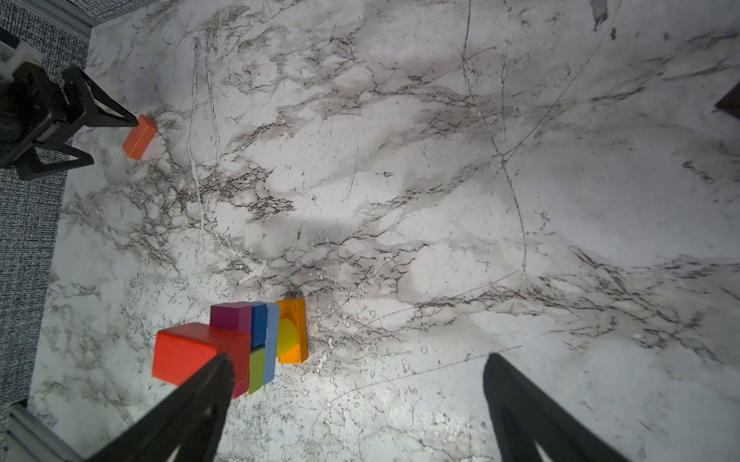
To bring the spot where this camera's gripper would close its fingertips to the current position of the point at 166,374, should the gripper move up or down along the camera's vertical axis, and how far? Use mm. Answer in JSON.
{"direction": "down", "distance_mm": 45}

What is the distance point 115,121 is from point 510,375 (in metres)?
0.460

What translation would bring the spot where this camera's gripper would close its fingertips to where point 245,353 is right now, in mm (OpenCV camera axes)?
(-79, 36, 87)

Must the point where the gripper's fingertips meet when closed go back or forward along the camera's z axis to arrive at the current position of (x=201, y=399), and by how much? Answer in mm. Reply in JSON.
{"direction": "back", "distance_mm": 18}

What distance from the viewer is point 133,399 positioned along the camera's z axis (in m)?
0.367

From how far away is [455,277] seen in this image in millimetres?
223

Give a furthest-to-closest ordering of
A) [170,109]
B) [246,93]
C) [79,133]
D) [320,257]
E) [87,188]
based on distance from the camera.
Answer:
[79,133] → [87,188] → [170,109] → [246,93] → [320,257]

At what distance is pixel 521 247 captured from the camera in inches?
8.13

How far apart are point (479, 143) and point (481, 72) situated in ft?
0.199

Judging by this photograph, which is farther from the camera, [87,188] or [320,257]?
[87,188]

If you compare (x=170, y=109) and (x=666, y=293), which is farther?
(x=170, y=109)

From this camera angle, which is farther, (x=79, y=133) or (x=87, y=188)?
(x=79, y=133)

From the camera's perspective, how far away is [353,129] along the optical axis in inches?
10.80

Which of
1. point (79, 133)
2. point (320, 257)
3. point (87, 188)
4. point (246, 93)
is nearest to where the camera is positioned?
point (320, 257)

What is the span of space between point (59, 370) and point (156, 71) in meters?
0.512

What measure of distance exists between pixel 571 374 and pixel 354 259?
188 millimetres

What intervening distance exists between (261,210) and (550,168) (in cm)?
29.1

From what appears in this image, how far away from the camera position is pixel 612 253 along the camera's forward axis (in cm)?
18.5

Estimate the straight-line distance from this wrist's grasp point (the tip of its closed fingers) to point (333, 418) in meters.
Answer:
0.206

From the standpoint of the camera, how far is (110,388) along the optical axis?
389 mm

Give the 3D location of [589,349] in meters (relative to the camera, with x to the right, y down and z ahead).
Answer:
(0.165, 0.086, 0.185)

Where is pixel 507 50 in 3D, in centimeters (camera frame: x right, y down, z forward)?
(12.9, -14.0, 22.5)

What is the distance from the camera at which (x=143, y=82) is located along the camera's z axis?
1.423 ft

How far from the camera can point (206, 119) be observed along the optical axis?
36.5 centimetres

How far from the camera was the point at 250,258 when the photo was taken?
31.1 cm

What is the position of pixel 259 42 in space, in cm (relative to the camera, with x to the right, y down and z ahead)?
(-13.2, -22.1, 34.0)

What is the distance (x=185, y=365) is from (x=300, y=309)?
112mm
